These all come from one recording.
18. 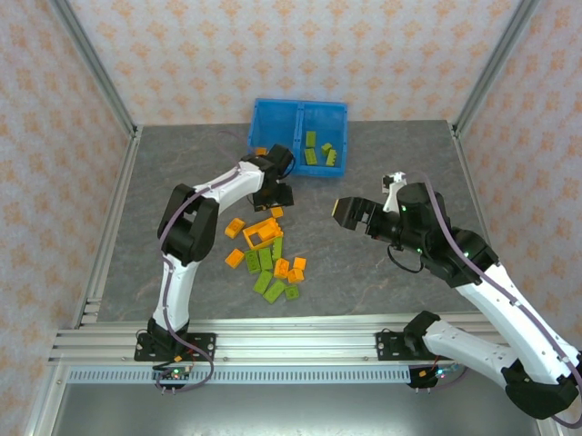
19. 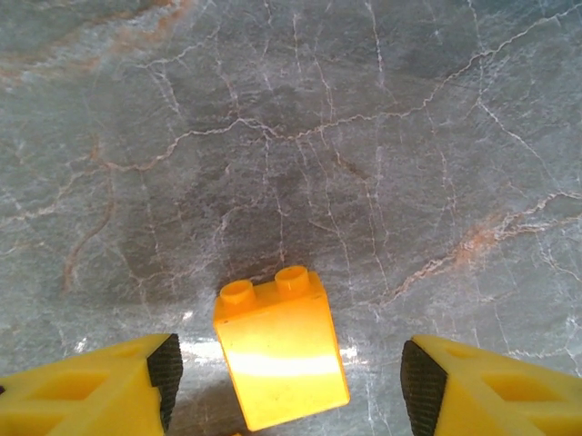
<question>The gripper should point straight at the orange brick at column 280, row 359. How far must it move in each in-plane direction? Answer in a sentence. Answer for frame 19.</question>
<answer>Lining the jaws up with the orange brick at column 280, row 359 requires a translation of 0.003m to the left and 0.006m down.</answer>
